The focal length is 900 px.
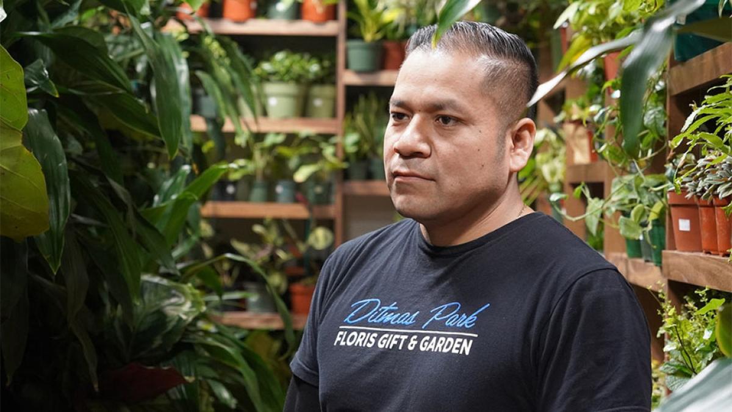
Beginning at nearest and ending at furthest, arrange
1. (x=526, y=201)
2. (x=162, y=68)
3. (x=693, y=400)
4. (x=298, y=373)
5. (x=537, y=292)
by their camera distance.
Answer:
(x=693, y=400) → (x=537, y=292) → (x=298, y=373) → (x=162, y=68) → (x=526, y=201)

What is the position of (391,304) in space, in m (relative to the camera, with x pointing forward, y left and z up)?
(1.31, -0.04, -0.14)

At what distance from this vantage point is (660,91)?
1803 mm

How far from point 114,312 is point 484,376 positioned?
1.21 meters

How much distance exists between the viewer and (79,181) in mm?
1759

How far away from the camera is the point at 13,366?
1.63 meters

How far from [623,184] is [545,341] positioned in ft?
3.15

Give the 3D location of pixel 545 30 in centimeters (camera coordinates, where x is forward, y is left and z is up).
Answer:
(331, -66, 65)

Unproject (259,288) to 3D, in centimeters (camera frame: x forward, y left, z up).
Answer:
(435, 52, -40)

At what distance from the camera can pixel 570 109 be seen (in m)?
2.65

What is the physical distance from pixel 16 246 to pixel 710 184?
3.96 ft

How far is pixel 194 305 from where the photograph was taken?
2.16 meters

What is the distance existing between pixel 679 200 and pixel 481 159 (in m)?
0.60

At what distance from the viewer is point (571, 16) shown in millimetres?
2203

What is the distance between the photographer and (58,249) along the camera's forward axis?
158 cm

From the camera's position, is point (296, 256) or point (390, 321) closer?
point (390, 321)

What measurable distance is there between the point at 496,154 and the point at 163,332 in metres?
1.14

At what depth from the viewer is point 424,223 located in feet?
4.22

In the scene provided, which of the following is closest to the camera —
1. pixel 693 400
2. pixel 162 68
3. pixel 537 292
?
pixel 693 400

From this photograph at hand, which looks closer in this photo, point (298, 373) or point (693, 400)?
point (693, 400)

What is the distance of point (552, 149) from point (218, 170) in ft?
4.40

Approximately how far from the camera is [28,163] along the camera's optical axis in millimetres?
1418

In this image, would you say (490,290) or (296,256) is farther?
(296,256)
